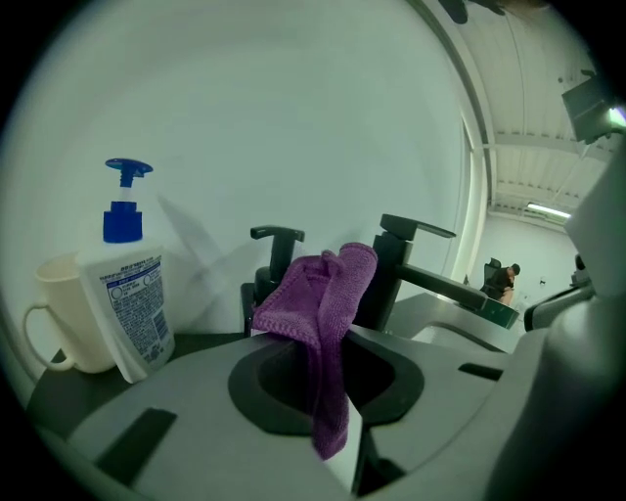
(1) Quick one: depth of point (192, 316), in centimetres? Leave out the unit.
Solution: 13.6
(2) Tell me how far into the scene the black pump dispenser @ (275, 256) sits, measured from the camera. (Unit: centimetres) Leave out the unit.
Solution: 13.4
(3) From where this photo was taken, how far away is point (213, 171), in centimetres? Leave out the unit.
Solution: 11.7
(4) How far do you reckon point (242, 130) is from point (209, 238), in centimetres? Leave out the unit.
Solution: 11.6
